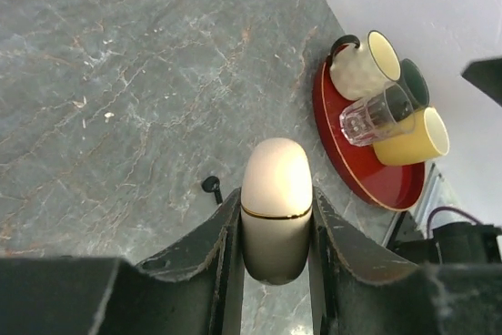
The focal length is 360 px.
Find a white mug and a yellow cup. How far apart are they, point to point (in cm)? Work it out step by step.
White mug: pixel (362, 68), depth ≈ 54.0 cm
Yellow cup: pixel (426, 143), depth ≈ 54.0 cm
Difference in the image plane ≈ 15.0 cm
Depth difference = 54.0 - 54.0 = 0.0 cm
Distance = √(difference in the image plane² + depth difference²) = √(15.0² + 0.0²) = 15.0 cm
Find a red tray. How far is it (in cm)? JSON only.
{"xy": [392, 188], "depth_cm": 62.0}
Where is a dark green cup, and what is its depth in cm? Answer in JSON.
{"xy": [413, 82], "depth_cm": 60.9}
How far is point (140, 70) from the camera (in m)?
0.354
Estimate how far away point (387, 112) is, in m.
0.504
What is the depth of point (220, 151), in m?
0.391
